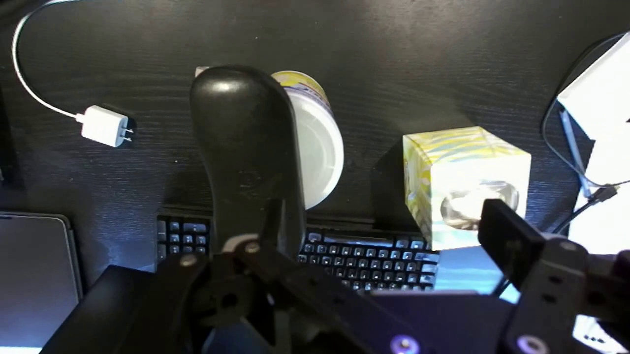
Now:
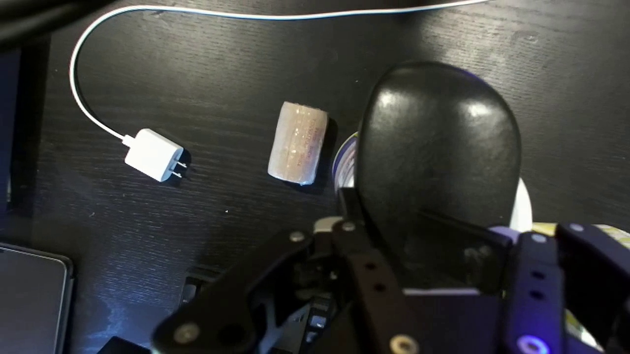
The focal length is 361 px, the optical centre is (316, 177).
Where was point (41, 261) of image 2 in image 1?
[43, 221]
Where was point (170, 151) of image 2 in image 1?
[116, 121]
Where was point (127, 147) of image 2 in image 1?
[81, 123]
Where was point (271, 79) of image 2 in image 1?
[184, 47]
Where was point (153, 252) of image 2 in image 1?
[127, 201]
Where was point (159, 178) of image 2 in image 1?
[113, 144]
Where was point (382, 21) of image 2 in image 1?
out of view
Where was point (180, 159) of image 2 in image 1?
[127, 126]
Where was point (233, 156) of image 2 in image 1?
[170, 117]
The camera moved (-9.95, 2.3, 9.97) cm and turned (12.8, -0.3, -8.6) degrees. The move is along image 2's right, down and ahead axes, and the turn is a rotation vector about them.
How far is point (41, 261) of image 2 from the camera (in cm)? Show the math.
In image 1: (43, 221)
Lens distortion: small
Corrected for the turn = (43, 221) rotated by (-12.8, 0.3, 8.6) degrees = (25, 262)
Disparity in x = 25 - 41 = -16 px
Pixels from centre = 25 - 316 = -291 px
Depth = (focal length * move right - pixels from centre * move ahead) / disparity = (361 * (-9.95) - (-291) * 9.97) / (-16) = (-3591.95 - (-2901.27)) / (-16) = -690.68 / (-16) = 43.2 cm
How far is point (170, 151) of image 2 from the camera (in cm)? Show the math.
In image 1: (116, 121)
Lens distortion: small
Corrected for the turn = (116, 121) rotated by (-12.8, 0.3, 8.6) degrees = (126, 173)
Disparity in x = 126 - 170 = -44 px
Pixels from centre = 126 - 316 = -190 px
Depth = (focal length * move right - pixels from centre * move ahead) / disparity = (361 * (-9.95) - (-190) * 9.97) / (-44) = (-3591.95 - (-1894.3)) / (-44) = -1697.65 / (-44) = 38.6 cm
